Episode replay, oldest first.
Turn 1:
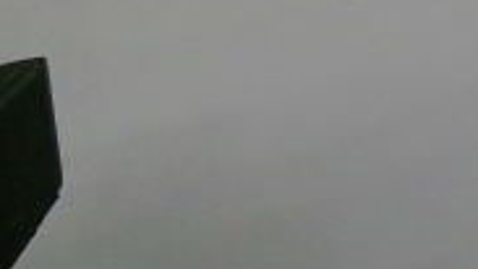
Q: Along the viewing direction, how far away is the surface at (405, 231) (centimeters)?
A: 16.4 centimeters.
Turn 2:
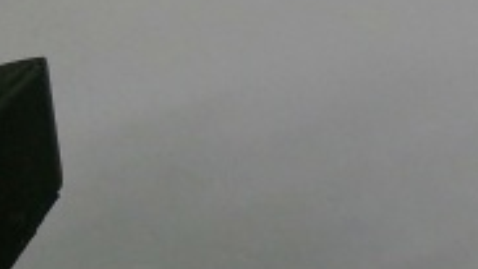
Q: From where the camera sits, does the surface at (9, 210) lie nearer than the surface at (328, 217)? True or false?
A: True.
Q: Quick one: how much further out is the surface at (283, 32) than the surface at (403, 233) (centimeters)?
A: 3.3 centimeters.
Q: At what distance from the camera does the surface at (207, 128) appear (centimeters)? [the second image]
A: 16.9 centimeters.
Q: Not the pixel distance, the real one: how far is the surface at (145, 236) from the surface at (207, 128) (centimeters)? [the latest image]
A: 3.5 centimeters.
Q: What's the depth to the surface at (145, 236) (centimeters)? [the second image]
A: 15.3 centimeters.
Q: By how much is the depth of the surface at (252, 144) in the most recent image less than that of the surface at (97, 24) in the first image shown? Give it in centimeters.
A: 3.5 centimeters.
